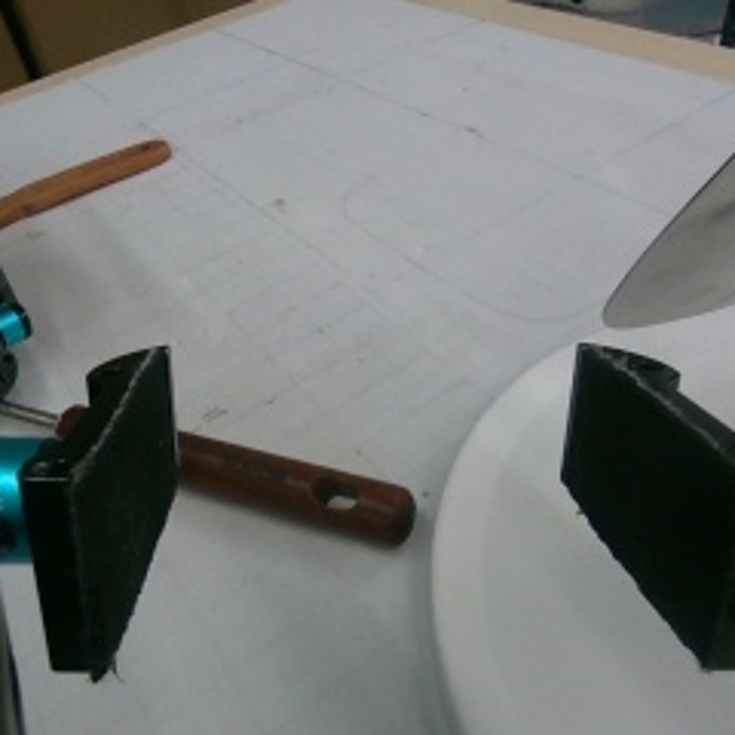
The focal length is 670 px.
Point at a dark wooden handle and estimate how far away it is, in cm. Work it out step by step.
Position in the image: (359, 506)
Opposite edges: (287, 514), (300, 464)
Apparent size = √((300 - 287)² + (514 - 464)²) = 52 px
Real size ≈ 1.6 cm
Depth = focal length × real size / apparent size = 670 × 1.6 / 52 = 20.6 cm
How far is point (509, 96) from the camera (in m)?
0.39
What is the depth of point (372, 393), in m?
0.24
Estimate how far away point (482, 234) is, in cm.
29.9
